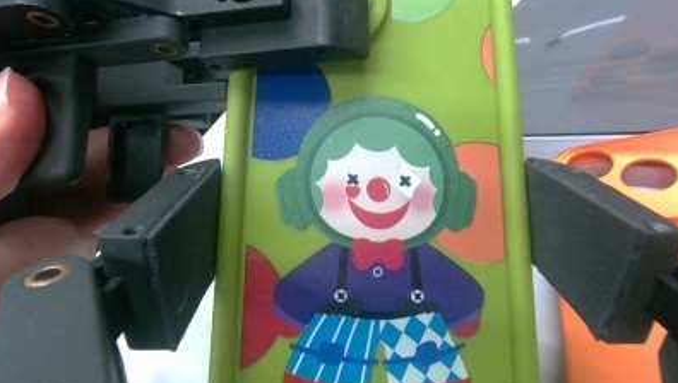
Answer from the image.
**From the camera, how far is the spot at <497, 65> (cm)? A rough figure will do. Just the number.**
9

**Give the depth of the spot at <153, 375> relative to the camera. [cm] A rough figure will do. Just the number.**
23

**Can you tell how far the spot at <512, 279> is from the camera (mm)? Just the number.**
78

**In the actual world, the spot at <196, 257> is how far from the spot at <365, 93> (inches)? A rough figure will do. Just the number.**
2

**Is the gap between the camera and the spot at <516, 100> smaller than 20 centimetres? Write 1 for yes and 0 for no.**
1

